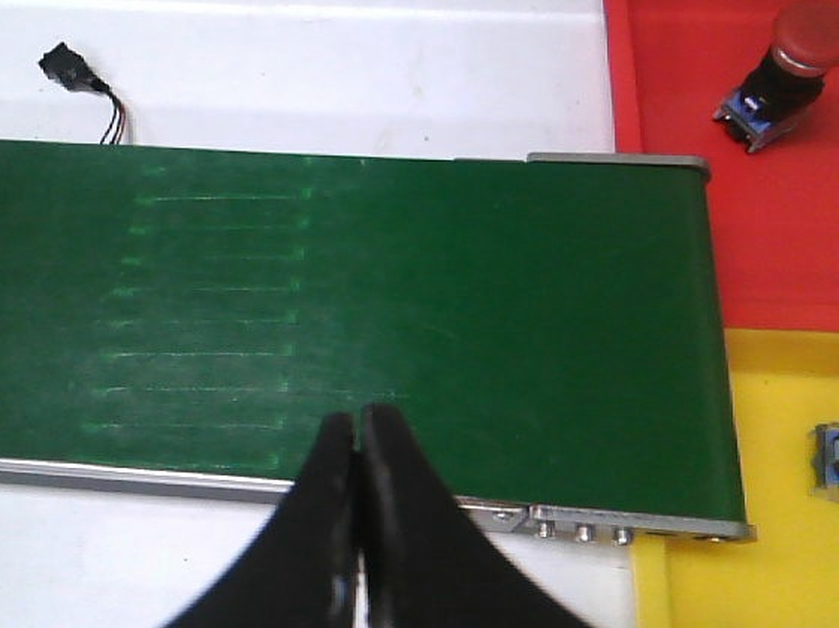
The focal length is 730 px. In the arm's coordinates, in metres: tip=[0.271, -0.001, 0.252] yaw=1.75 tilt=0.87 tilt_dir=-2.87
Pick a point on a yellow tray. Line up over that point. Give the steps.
Yellow tray: pixel (767, 589)
Going straight down, the gripper lands at: (420, 583)
Gap right in the image ≈ 0.141 m
Gap up in the image ≈ 0.000 m
Image right, in the arm's axes = (cos(yaw), sin(yaw)) = (cos(1.75), sin(1.75)) = (-0.178, 0.984)
Image up, in the arm's axes = (-sin(yaw), cos(yaw)) = (-0.984, -0.178)
Move = gap right * image right + gap up * image up = 0.141 * (-0.178, 0.984) + 0.000 * (-0.984, -0.178) = (-0.025, 0.139) m
New position = tip + move = (0.271, -0.001) + (-0.025, 0.139) = (0.246, 0.138) m
Length of the move = sqrt((-0.025)^2 + 0.139^2) = 0.141 m
Lined up to begin with (within 0.02 m)? 0.141 >= 0.02, so no
